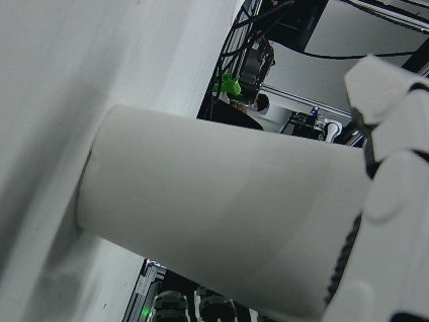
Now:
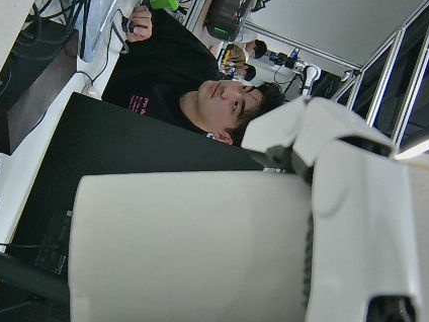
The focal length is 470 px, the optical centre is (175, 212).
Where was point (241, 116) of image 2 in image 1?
hidden
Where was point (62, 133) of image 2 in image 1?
hidden
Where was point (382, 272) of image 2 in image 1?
moved
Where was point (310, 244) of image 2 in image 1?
moved
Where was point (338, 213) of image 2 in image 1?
moved
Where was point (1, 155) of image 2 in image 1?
hidden
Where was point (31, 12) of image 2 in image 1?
hidden
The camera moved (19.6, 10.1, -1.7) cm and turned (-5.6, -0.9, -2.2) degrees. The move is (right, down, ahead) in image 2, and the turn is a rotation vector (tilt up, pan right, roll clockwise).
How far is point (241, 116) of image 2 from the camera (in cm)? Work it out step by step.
Same point in image 1: hidden, so can't triangulate
Estimated depth ~ 128.3 cm
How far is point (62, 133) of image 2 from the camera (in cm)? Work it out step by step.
Same point in image 1: hidden, so can't triangulate
Estimated depth ~ 71.9 cm
